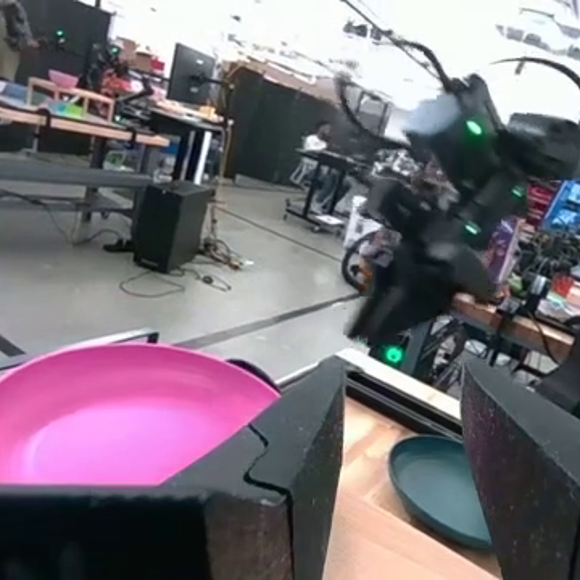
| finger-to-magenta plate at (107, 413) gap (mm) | 293 |
